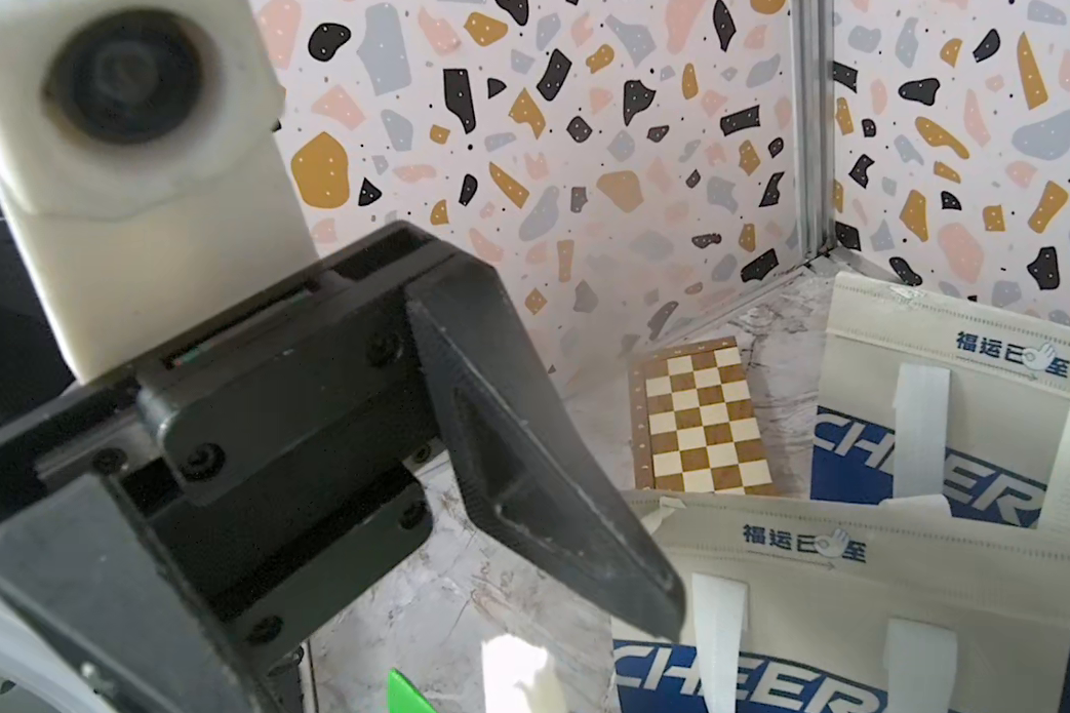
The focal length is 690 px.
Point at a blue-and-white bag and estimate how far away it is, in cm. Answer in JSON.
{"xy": [884, 625], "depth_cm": 29.7}
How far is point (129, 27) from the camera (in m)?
0.085
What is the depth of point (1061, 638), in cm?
26.4
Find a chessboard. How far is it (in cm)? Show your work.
Location: (700, 445)
Edges: (632, 422), (754, 415)
Size in pixels = √((754 - 632)² + (422 - 415)²) = 122 px
Real size ≈ 11.8 cm
Distance = focal length × real size / size in pixels = 690 × 11.8 / 122 = 66.7 cm
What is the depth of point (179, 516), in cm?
13.1
